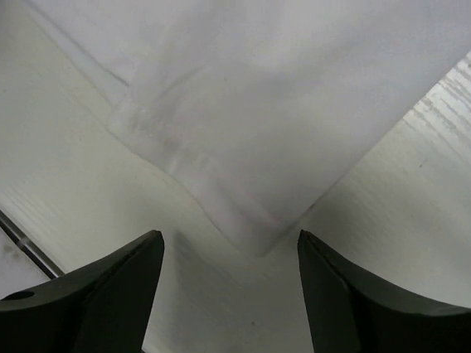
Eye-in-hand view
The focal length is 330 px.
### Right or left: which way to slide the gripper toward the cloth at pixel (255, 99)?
right

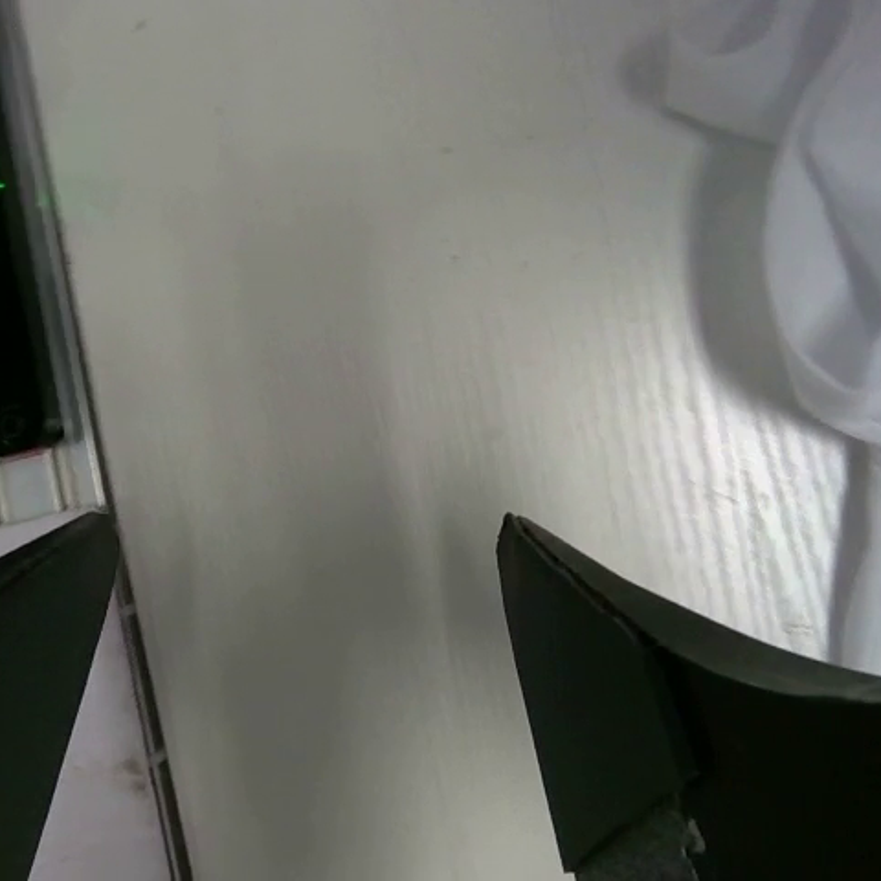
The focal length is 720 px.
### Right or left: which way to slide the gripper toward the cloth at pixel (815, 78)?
right

